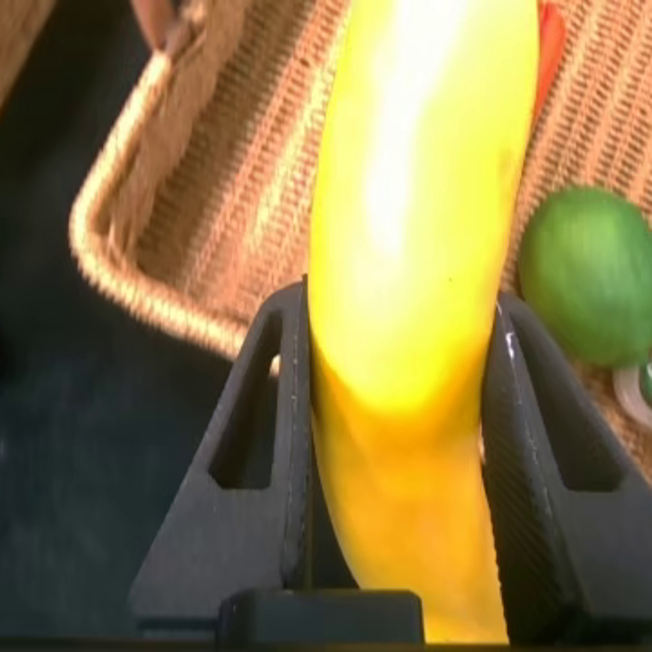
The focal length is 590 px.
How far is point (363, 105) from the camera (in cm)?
8.8
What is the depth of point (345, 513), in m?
0.113
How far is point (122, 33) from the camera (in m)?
0.274
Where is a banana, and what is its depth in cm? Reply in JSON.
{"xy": [415, 236], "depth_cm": 8.9}
